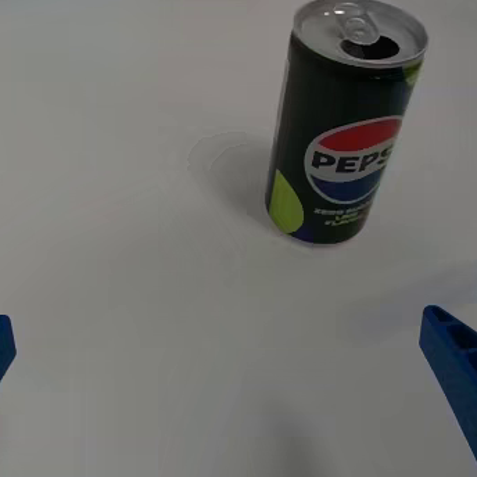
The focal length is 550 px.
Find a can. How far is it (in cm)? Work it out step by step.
Position in the image: (348, 121)
Endpoints: (279, 109), (398, 133)
Size in pixels = sqrt((398 - 279)^2 + (133 - 109)^2) = 121 px
Real size: about 4.9 cm
Depth = focal length * real size / size in pixels = 550 * 4.9 / 121 = 22.3 cm
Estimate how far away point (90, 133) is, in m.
0.313
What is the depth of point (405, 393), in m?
0.212
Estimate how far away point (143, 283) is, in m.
0.241
